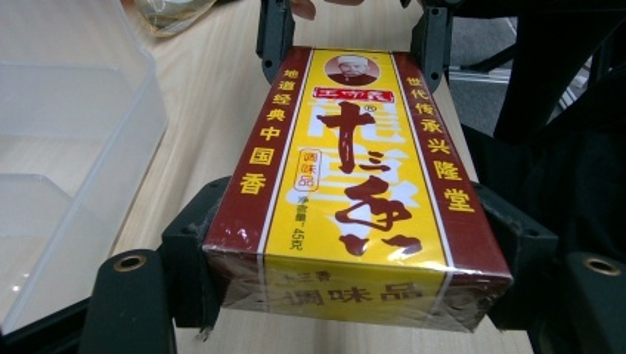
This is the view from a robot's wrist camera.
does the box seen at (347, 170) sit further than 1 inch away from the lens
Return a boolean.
true
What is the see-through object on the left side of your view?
It is a clear plastic container.
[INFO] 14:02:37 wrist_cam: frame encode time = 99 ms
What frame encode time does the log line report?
99 ms
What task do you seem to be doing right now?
I seem to be gripping a yellow and dark red box of seasoning, probably to pick it up or move it.
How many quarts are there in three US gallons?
There are 12 quarts in three US gallons.
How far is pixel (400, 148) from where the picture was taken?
about 3.5 inches
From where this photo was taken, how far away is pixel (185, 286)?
about 2.7 inches
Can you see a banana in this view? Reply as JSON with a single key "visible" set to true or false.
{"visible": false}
